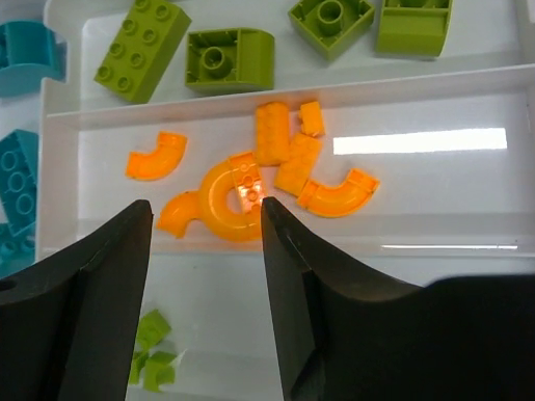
Would you say the curved orange brick at column 152, row 166 is to the right of my fingertips? (Y/N) N
Which side of the orange lego at column 339, row 201 are the gripper jaws on in the image, right or left? left
